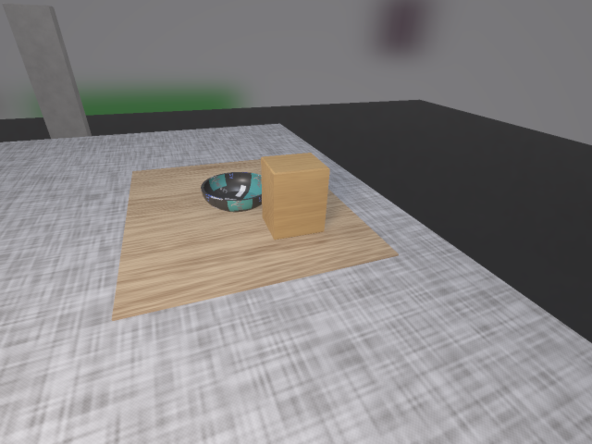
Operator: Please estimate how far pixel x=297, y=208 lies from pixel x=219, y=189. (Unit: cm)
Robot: 15.8 cm
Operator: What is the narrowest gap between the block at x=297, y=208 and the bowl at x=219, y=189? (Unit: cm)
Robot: 0.9 cm
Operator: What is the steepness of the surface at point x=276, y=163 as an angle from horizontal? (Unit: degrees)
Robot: 0 deg
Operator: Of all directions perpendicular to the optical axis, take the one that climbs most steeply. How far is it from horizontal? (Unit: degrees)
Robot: 59 deg
